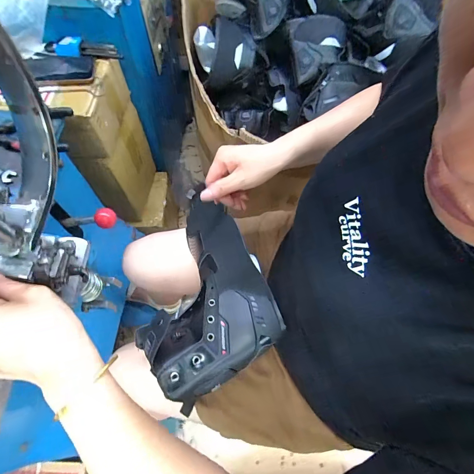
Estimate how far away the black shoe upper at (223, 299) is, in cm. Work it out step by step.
Opposite edges: (186, 218), (282, 335)
Real size ≈ 21.3 cm
Size in pixels = √((282 - 186)² + (335 - 218)²) = 151 px
Focal length ≈ 300 px
Distance from the camera = focal length × real size / size in pixels = 300 × 21.3 / 151 = 42.3 cm
